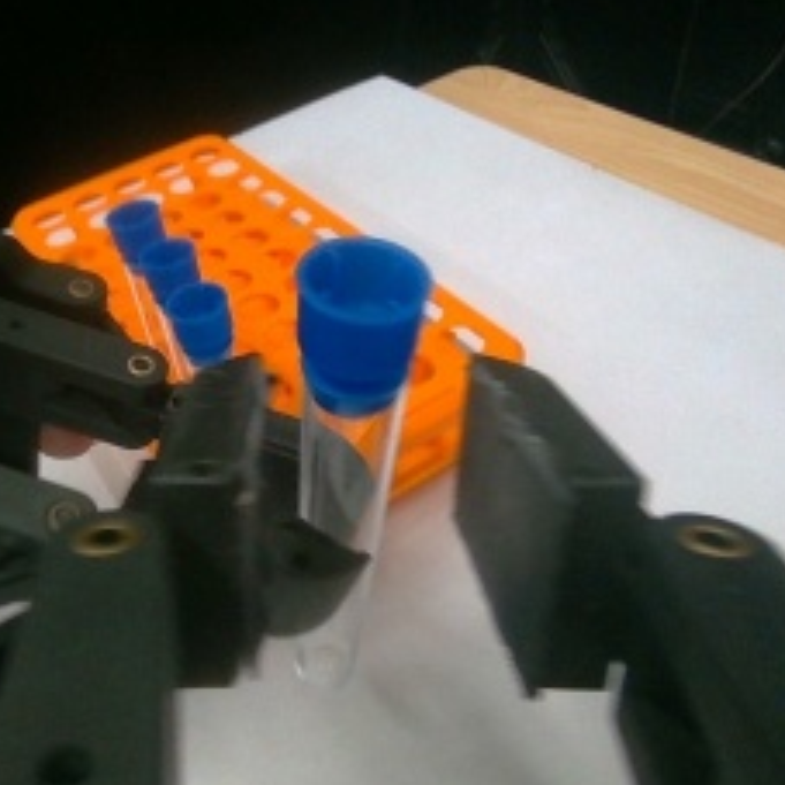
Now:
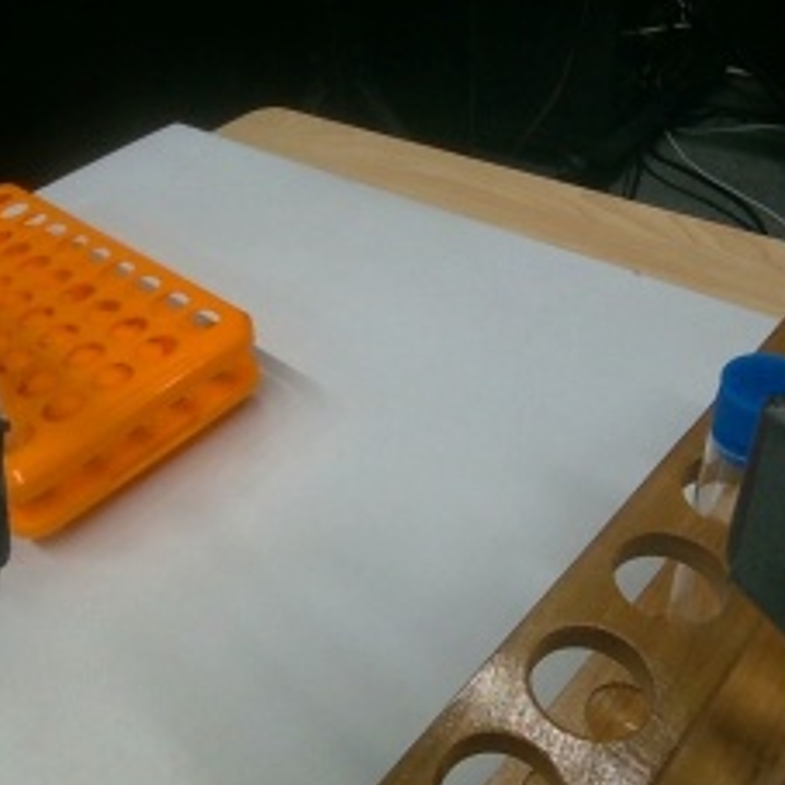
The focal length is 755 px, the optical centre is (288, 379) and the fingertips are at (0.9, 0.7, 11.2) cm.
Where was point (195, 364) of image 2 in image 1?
[460, 400]
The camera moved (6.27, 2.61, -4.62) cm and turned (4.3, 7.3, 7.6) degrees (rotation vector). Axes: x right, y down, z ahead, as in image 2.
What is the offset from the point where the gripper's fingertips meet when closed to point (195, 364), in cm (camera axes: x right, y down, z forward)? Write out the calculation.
In image 1: (460, 400)
Lens distortion: small
Corrected for the turn = (460, 400) rotated by (-4.3, -7.3, -7.6) degrees = (367, 440)
Parallax in x = 367 - 195 = 172 px
Pixels from centre = 367 - 288 = 79 px
Depth = (focal length * move right - pixels from centre * move ahead) / parallax = (755 * 6.27 - 79 * (-4.62)) / 172 = (4733.85 - (-364.98)) / 172 = 5098.83 / 172 = 29.6 cm
Right of the camera = (x - centre x) * depth / focal length = (195 - 288) * 29.6 / 755 = -3.6 cm
Down from the camera = (y - centre y) * depth / focal length = (364 - 379) * 29.6 / 755 = -0.6 cm
From the fingertips = (right, down, depth) - fingertips = (-3.6, -0.6, 29.6) - (0.9, 0.7, 11.2) = (-4.5, -1.3, 18.4) cm
Would the fingertips close on that exact spot? no
